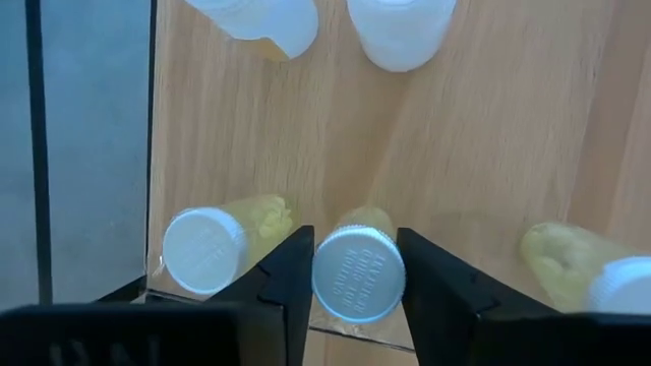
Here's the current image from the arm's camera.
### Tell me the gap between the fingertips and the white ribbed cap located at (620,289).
~68 mm

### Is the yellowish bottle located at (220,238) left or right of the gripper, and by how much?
left by 43 mm

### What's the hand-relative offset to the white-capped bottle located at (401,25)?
right by 10 mm, then up by 66 mm, then forward by 4 mm

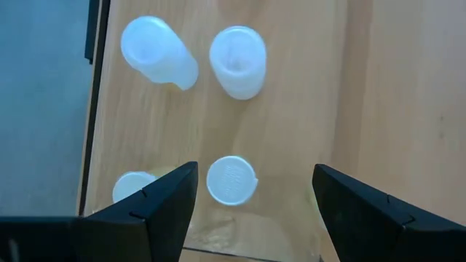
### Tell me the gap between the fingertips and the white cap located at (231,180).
~23 mm

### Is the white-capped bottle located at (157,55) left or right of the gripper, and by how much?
left by 55 mm

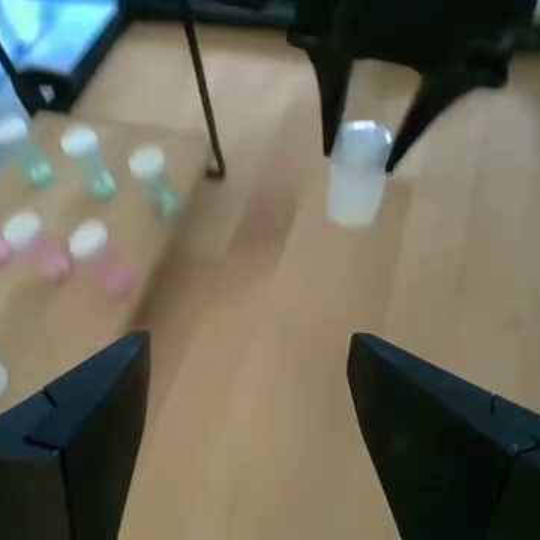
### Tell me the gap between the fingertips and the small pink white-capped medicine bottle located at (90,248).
~229 mm

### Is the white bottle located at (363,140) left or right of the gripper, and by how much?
right by 77 mm

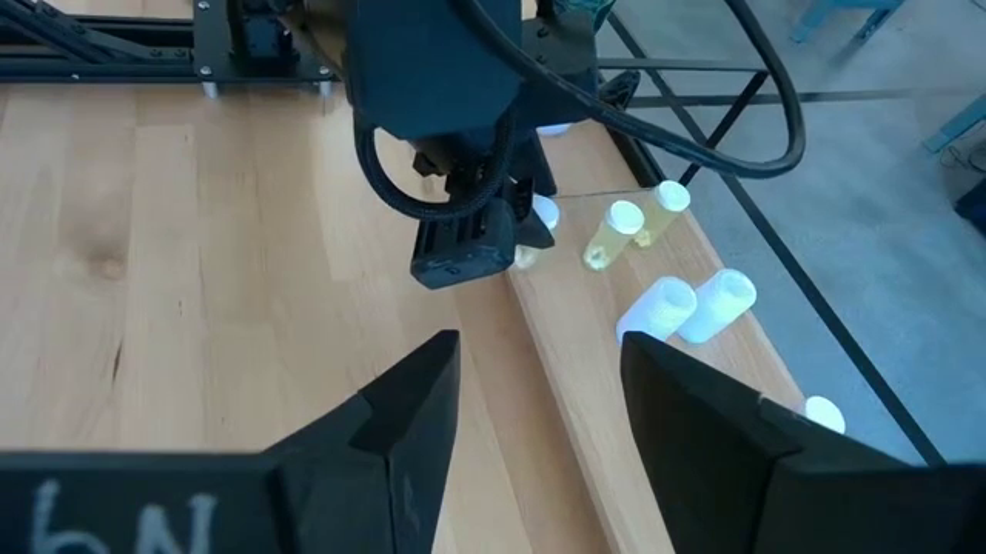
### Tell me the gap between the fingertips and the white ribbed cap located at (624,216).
~277 mm

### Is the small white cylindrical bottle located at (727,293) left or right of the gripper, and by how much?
right by 153 mm

